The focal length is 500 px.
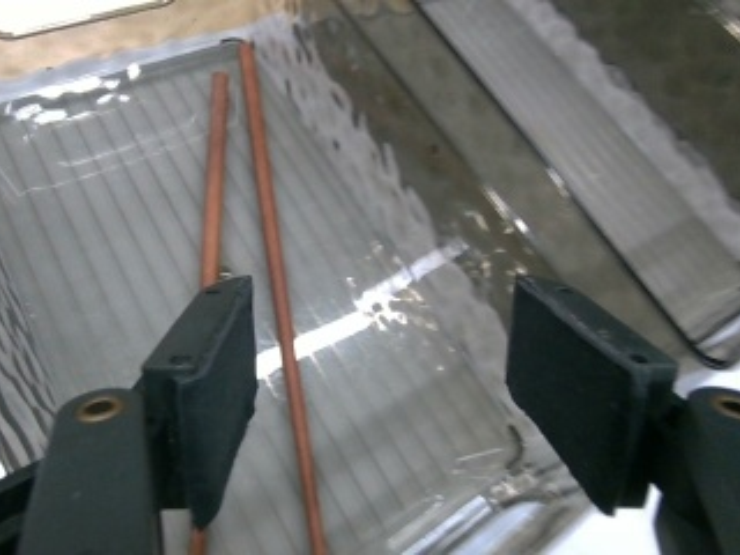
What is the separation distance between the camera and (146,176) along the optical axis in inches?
8.78

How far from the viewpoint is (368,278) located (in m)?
0.227

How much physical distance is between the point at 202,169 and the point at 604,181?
21.8 centimetres

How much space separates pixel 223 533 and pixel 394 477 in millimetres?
65

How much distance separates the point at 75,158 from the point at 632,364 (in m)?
0.234

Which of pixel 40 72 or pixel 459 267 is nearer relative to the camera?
pixel 459 267

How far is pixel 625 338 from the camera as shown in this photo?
0.260 feet

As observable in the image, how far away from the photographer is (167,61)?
25.5 centimetres

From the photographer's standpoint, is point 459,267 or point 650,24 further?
point 650,24

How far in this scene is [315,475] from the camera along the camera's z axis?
0.608ft

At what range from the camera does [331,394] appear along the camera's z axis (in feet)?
0.658

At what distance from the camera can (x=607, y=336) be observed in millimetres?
79

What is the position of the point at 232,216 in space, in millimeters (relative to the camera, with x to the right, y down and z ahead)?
(-63, -28, 225)

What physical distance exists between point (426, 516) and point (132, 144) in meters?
0.206

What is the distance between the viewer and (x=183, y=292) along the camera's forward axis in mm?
204

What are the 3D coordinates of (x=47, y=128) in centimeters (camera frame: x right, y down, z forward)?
(-14.9, -6.9, 22.2)

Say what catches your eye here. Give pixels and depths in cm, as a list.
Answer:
- bin floor (84, 232): 20.5 cm

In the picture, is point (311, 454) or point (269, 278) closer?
point (311, 454)
